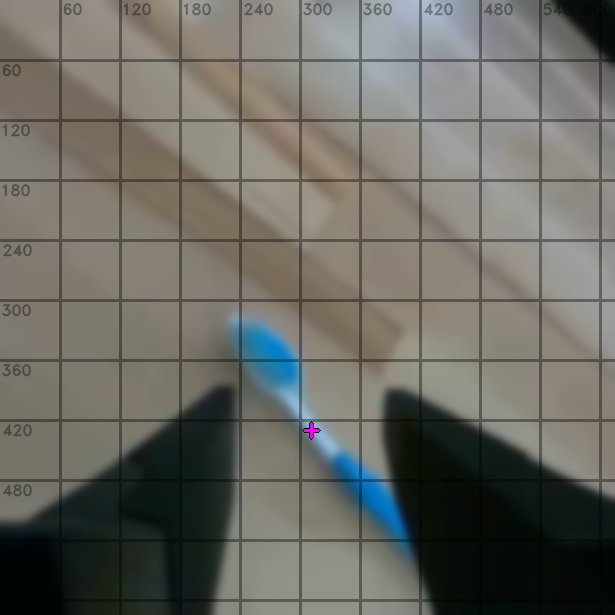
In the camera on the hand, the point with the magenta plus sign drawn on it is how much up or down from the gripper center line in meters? 0.057 down
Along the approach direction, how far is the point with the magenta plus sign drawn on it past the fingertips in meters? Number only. 0.084
